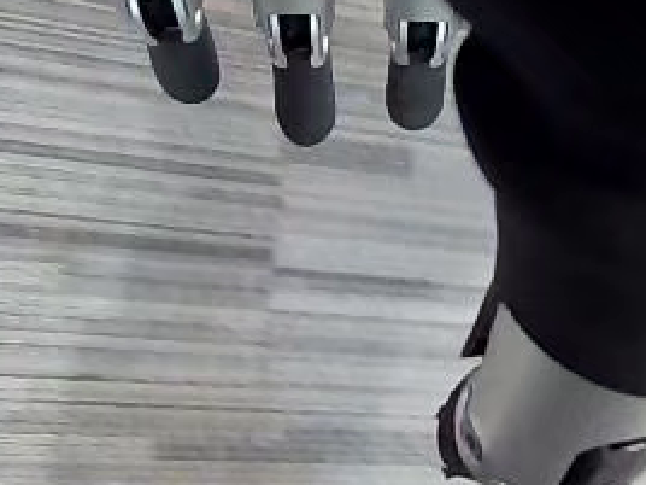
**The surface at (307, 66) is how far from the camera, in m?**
Approximately 0.173 m.

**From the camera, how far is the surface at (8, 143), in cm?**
Approximately 56.1 cm.

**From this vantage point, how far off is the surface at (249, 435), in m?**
Approximately 0.547 m.

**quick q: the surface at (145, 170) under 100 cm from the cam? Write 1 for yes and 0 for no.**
1

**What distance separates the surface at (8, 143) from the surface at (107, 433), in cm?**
Approximately 22.8 cm.

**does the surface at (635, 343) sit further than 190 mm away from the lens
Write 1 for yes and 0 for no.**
0

